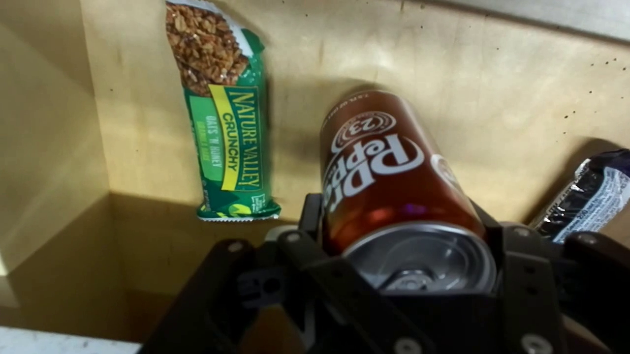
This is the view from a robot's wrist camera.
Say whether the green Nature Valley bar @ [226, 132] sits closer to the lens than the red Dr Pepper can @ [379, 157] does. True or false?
False
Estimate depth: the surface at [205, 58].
17.8 cm
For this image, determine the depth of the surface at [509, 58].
19.3 cm
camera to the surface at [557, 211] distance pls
22.8 cm
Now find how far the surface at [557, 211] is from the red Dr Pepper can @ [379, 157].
15.8 cm
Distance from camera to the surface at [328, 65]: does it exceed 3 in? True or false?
True
